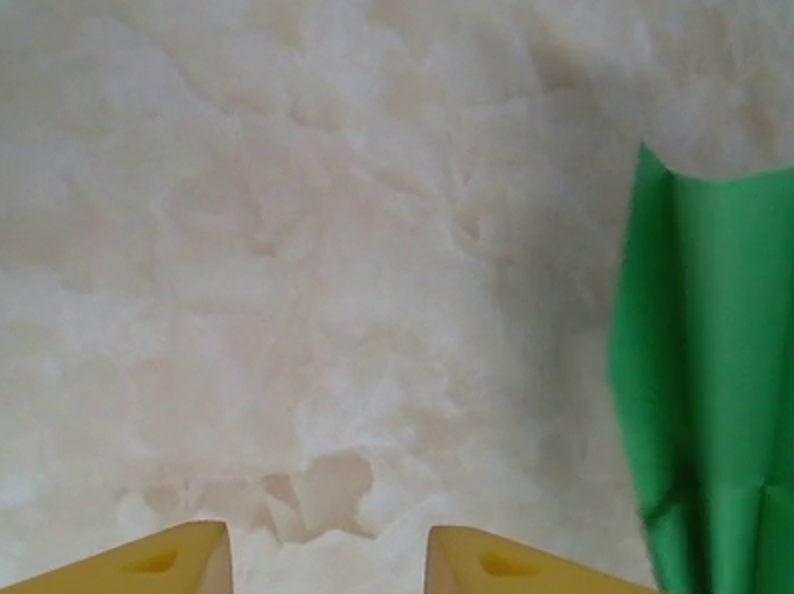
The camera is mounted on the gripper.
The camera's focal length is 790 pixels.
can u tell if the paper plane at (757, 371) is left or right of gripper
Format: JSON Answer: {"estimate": "right"}
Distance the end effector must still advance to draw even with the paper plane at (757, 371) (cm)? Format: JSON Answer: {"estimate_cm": 14}
